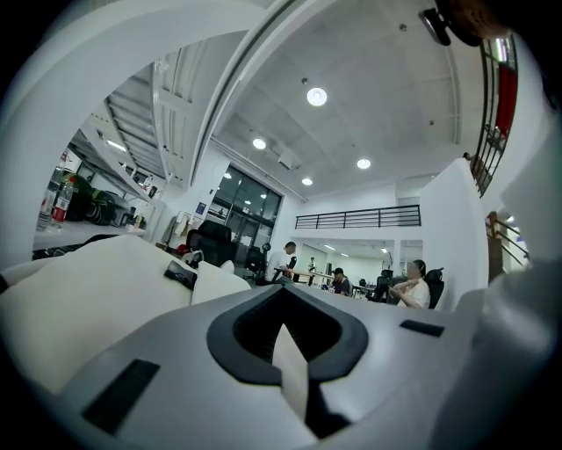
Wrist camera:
Of the point at (315, 184) and the point at (267, 126), which lies nearer to the camera?
the point at (267, 126)

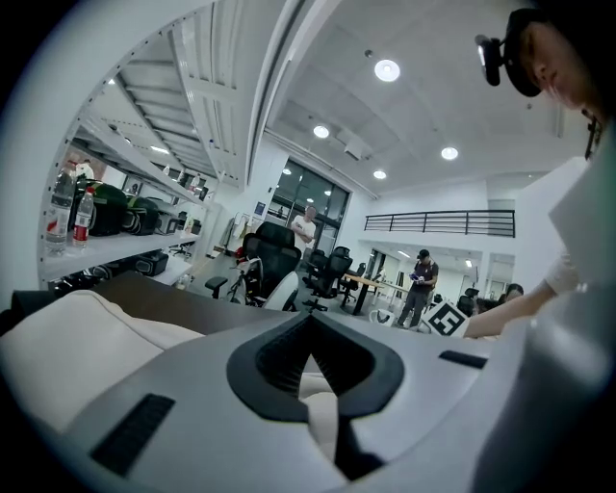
Of the point at (294, 248) and the point at (222, 196), which lies nearer to the camera?
the point at (294, 248)

